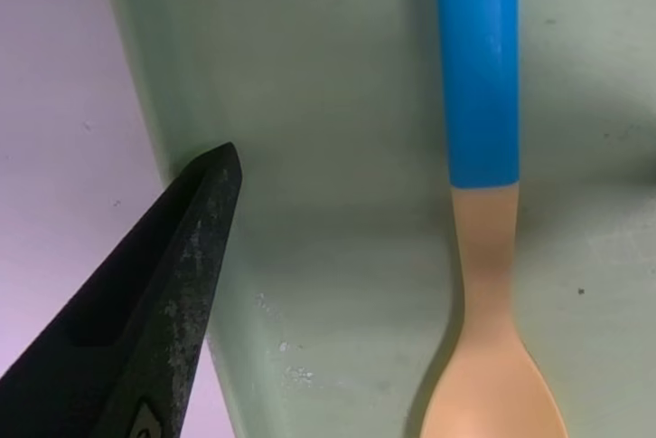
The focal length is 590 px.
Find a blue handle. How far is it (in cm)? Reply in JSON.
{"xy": [485, 38], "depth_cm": 10.3}
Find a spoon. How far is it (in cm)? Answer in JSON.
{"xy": [493, 436], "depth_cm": 15.1}
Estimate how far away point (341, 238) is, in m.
0.137
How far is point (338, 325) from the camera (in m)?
0.146
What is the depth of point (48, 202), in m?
0.136
